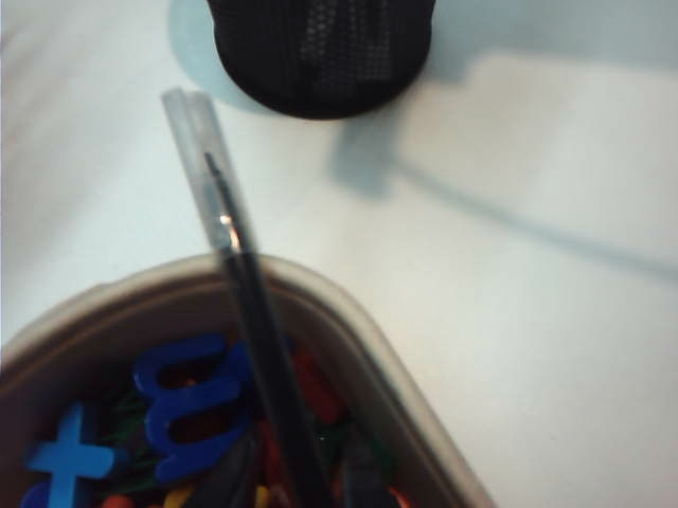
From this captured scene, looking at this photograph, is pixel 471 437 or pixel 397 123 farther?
pixel 397 123

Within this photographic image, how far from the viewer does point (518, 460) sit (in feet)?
0.461

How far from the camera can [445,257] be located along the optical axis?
0.160 metres

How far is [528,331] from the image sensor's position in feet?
0.501

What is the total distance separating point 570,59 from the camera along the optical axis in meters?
0.186

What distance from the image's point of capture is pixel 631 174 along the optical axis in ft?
0.560

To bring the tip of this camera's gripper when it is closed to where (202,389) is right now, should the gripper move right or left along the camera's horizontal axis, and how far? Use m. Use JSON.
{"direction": "left", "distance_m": 0.026}

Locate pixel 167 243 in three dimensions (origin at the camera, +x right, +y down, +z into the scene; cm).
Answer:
(-6.0, -0.4, 16.1)

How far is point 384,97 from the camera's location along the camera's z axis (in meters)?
0.177

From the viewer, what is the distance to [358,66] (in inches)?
6.35

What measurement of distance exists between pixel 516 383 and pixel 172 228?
4.80 inches

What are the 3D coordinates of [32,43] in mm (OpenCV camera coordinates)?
(-123, -82, 187)

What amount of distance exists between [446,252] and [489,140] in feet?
0.153

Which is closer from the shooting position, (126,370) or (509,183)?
(126,370)

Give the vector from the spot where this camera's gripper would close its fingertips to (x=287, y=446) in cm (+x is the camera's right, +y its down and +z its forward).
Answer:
(-0.5, 0.7, 1.7)

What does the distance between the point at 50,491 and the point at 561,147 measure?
0.601 ft

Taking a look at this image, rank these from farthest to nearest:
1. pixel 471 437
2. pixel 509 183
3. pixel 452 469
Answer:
pixel 509 183 > pixel 471 437 > pixel 452 469

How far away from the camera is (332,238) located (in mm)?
162

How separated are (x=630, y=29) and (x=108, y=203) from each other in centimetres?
20.9

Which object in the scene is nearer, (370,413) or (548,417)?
(370,413)

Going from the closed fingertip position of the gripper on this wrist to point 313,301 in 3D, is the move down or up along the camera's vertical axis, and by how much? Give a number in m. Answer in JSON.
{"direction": "up", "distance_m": 0.028}

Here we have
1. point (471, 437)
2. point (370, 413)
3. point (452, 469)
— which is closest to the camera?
point (452, 469)

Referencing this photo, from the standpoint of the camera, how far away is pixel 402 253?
16.1 centimetres

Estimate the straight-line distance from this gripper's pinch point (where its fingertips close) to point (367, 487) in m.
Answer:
0.020

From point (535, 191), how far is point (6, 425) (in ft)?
0.545

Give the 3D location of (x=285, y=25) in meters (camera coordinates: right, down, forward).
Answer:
(-0.019, -0.068, 0.144)

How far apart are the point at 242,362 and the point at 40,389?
4.5 centimetres
